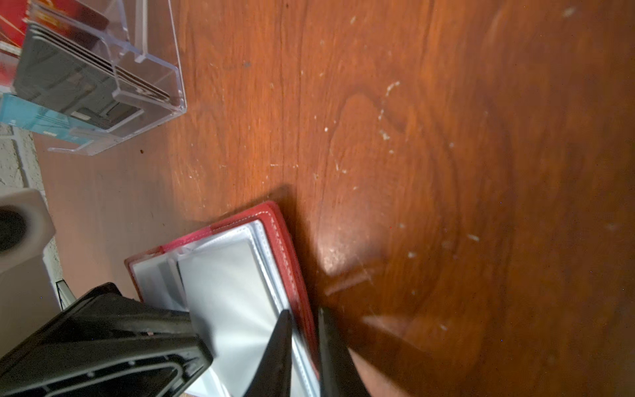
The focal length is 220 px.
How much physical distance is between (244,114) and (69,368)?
0.127 metres

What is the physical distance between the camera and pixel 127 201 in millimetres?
202

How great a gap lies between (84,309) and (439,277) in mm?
181

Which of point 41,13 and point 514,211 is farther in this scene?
point 41,13

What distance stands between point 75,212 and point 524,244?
0.477 metres

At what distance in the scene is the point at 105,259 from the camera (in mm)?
278

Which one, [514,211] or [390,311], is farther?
[390,311]

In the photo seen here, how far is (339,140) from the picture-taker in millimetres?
80

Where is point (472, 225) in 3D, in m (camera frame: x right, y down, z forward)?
(0.047, 0.008, 0.062)

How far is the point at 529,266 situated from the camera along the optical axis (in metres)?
0.057

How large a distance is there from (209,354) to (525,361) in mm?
127

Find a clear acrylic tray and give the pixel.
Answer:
(172, 68)

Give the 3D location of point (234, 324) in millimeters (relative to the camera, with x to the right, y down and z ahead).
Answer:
(-35, 61, 110)

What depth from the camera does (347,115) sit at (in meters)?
0.077

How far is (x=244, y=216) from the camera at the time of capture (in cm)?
10.5

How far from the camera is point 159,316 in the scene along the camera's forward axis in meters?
0.124

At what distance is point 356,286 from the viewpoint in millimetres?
86

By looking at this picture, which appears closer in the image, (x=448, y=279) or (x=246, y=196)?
(x=448, y=279)
